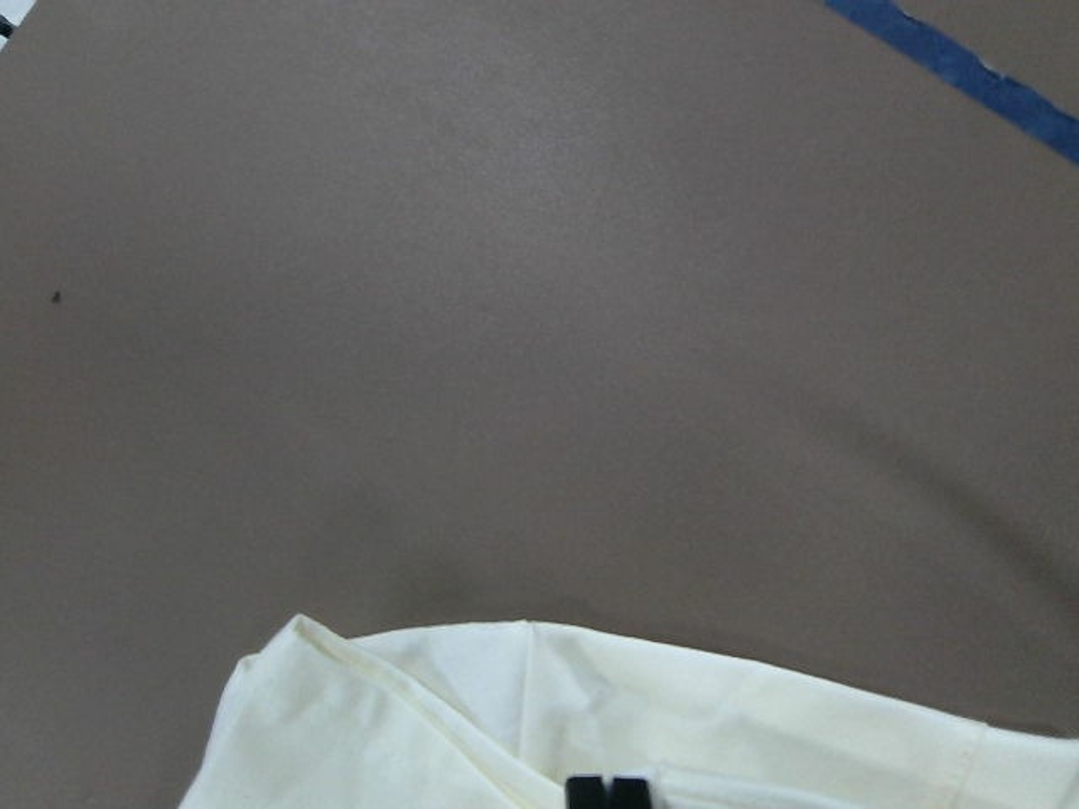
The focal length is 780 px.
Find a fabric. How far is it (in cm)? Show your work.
Position in the image: (459, 715)
Opposite edges: (218, 712), (939, 712)
Size in pixels = 939 − 218 = 721 px
Actual size ≈ 19.5 cm
Distance from the camera = focal length × actual size / size in pixels = 780 × 19.5 / 721 = 21.1 cm
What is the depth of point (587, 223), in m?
0.223
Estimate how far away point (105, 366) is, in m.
0.252
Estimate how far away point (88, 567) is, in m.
0.246
